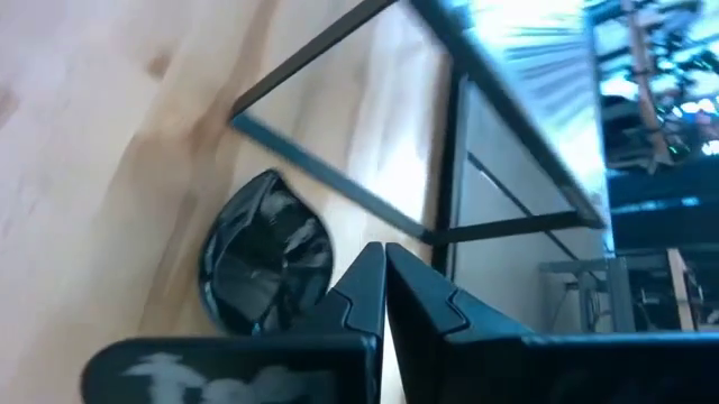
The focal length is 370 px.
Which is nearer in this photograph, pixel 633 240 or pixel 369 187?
pixel 369 187

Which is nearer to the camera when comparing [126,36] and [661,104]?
[126,36]

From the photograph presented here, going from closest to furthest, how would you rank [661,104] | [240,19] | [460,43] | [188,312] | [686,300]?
[460,43] → [188,312] → [240,19] → [686,300] → [661,104]

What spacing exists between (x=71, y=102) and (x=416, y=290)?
19.2 centimetres

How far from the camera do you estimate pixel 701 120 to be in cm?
292.3

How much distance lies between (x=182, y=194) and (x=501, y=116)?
175 millimetres

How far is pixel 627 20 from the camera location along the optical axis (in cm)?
289.1

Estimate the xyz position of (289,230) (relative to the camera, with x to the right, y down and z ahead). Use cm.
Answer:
(-4.1, 1.8, 22.1)

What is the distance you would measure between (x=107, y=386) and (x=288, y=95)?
10.12 inches

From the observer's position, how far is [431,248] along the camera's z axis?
1.203 ft

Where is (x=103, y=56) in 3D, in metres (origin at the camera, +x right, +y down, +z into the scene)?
(-0.132, -0.075, 0.189)

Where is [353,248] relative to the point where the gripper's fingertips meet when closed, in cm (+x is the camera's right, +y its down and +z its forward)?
(-1.4, 1.9, 18.3)

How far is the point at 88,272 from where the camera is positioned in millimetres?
168

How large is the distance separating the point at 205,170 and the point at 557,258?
343.6 centimetres

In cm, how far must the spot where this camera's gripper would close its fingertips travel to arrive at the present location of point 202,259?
13.1

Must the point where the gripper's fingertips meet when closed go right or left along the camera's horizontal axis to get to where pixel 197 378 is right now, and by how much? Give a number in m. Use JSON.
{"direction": "left", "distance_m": 0.026}

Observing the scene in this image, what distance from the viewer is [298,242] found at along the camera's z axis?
223 millimetres

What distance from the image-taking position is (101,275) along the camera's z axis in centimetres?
17.2

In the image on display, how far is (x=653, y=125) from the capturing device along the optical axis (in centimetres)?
300.9

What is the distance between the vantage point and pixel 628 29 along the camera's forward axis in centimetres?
291.7

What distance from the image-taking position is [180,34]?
220mm

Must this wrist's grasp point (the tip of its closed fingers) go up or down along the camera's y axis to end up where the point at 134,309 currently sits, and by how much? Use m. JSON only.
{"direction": "down", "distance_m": 0.035}

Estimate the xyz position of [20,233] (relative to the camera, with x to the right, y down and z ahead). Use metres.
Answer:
(-0.144, 0.014, 0.155)

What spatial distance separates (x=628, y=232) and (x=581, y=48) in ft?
16.020

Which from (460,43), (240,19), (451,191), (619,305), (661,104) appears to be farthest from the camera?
(661,104)

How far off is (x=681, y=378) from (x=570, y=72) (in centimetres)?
27.5

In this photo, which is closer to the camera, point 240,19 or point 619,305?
point 240,19
